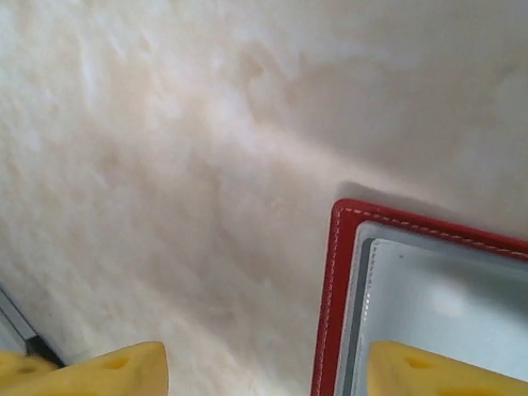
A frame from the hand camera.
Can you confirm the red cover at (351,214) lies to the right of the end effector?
Yes.
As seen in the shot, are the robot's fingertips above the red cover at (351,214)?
No.
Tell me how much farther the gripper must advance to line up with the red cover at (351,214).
0.050m forward.
